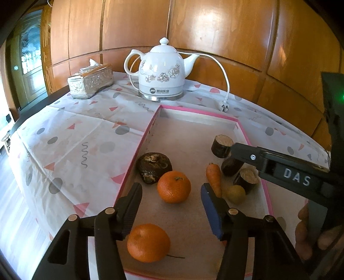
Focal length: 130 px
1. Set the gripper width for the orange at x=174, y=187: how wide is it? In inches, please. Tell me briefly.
A grasp on the orange at x=174, y=187 requires a jaw opening of about 1.5 inches.
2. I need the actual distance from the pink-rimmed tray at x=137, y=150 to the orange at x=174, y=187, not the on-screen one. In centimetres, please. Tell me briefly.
The pink-rimmed tray at x=137, y=150 and the orange at x=174, y=187 are 7.7 centimetres apart.
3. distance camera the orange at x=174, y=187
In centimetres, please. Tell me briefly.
In camera coordinates, the orange at x=174, y=187 has a depth of 13.7 centimetres.
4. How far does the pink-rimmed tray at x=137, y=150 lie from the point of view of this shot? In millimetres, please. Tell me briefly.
Along the camera's viewing axis, the pink-rimmed tray at x=137, y=150 is 182 millimetres out.
